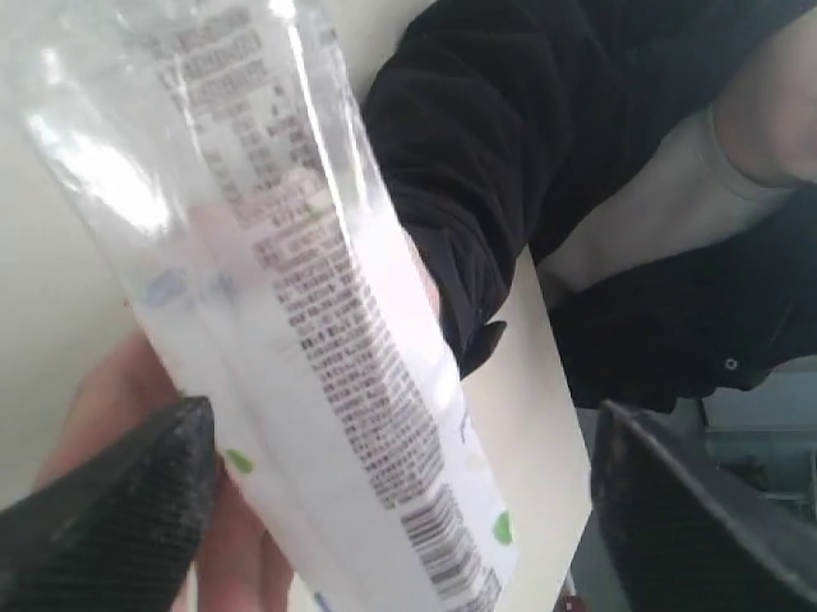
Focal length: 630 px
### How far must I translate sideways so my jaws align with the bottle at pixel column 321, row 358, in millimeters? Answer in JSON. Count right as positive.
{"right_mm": -17}

